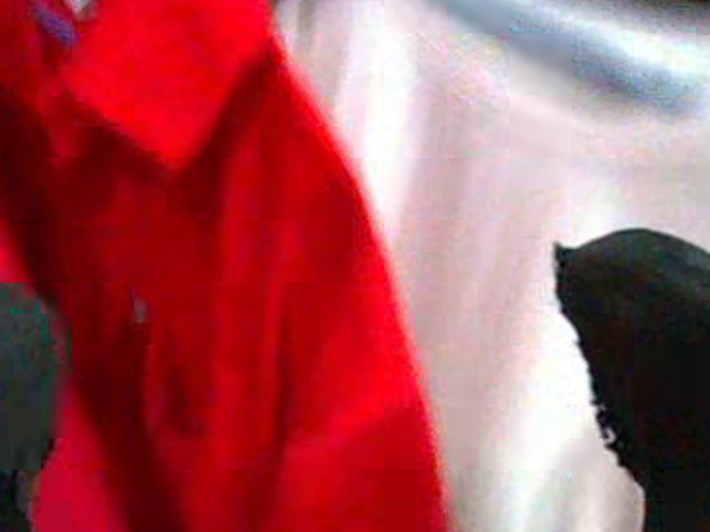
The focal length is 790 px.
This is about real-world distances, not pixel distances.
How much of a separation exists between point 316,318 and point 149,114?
0.090m

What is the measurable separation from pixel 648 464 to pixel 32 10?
25.5cm

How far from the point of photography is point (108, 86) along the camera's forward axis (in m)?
0.231

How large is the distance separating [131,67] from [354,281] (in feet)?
0.326

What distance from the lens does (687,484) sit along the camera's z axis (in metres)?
0.088

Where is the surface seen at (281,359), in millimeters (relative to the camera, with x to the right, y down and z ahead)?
(-26, 33, 276)

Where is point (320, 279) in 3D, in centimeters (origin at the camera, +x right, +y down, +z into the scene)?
(-1.2, 0.5, 26.8)

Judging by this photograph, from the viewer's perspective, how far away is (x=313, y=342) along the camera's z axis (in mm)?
276

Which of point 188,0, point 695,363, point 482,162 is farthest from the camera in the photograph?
point 482,162

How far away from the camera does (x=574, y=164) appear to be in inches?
13.75

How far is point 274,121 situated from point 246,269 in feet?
0.169

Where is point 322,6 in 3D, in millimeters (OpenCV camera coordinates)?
(-17, -132, 397)

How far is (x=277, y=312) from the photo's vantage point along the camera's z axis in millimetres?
269

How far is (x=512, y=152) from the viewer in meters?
0.365

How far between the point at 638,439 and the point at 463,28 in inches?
11.83

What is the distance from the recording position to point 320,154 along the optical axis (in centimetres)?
24.7

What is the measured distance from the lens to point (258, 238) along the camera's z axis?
0.262 m

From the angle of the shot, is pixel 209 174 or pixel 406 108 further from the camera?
pixel 406 108

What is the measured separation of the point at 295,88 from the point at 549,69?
0.495 ft

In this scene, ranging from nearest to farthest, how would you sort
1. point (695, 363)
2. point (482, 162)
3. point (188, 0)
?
point (695, 363), point (188, 0), point (482, 162)

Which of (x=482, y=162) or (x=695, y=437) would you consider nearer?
(x=695, y=437)

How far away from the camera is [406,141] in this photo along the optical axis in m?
0.389

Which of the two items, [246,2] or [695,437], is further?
[246,2]
